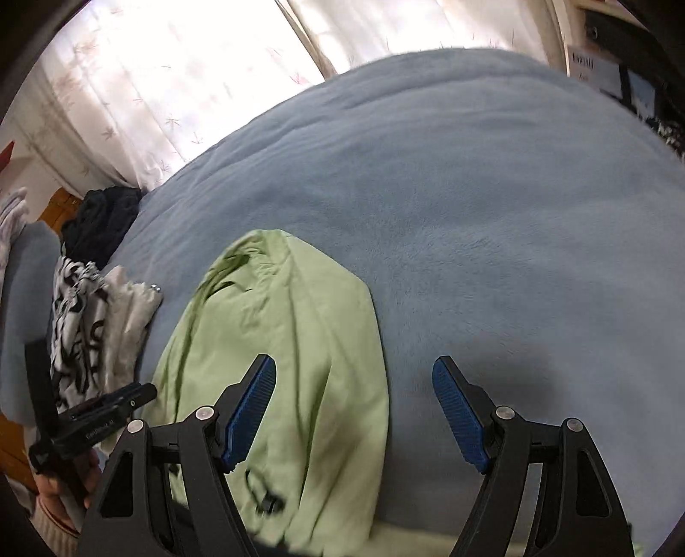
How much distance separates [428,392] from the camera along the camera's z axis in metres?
0.142

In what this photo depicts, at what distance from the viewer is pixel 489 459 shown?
54 millimetres

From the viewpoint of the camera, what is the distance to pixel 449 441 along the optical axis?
0.125 m

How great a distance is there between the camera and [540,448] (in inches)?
2.04
